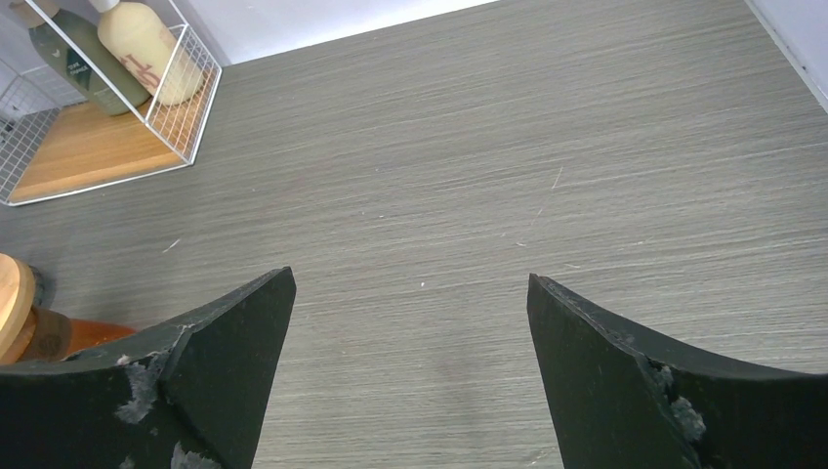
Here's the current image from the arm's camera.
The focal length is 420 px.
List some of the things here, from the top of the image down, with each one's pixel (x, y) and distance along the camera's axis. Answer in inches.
- cream bottle: [134, 33]; 20.9 in
- green bottle: [50, 46]; 21.5 in
- white wire rack: [31, 102]; 28.3 in

